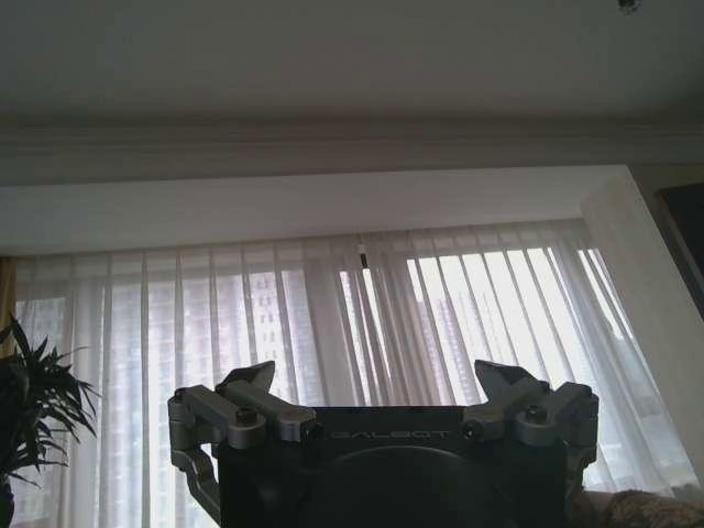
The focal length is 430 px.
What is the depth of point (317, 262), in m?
2.766
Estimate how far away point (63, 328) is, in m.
2.326
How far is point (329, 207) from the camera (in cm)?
231.5
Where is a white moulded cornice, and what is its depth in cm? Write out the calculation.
Position in the image: (353, 138)
Edges: (351, 119), (352, 172)
Size in pixels = √((352 - 351)² + (172 - 119)²) = 53 px
True size ≈ 25.9 cm
Distance = focal length × true size / size in pixels = 430 × 25.9 / 53 = 210.1 cm
